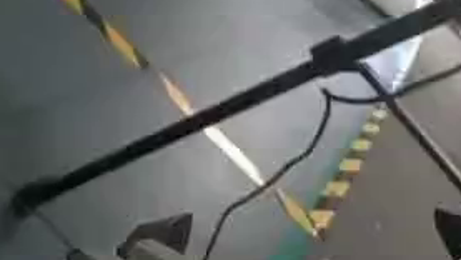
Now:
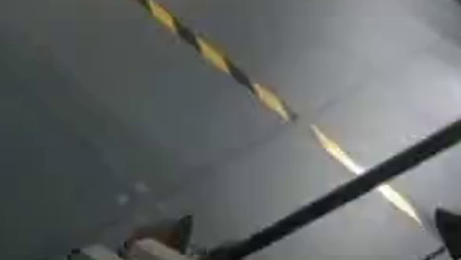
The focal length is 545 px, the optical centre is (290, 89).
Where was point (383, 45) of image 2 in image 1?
[253, 7]
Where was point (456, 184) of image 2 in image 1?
[298, 147]
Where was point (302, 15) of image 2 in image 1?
out of view
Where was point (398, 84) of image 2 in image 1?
[260, 46]
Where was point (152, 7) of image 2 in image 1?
out of view
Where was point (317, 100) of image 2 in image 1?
[173, 52]
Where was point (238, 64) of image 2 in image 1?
[92, 2]
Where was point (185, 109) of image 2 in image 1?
[23, 42]
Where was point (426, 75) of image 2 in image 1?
[290, 42]
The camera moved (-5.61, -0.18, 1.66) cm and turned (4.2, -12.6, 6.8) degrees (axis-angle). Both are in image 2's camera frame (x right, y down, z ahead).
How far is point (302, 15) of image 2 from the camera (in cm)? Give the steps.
Match in image 1: out of view, so can't triangulate
Depth: about 167.5 cm
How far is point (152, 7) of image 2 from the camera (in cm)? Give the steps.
Match in image 1: out of view, so can't triangulate
Depth: about 126.5 cm
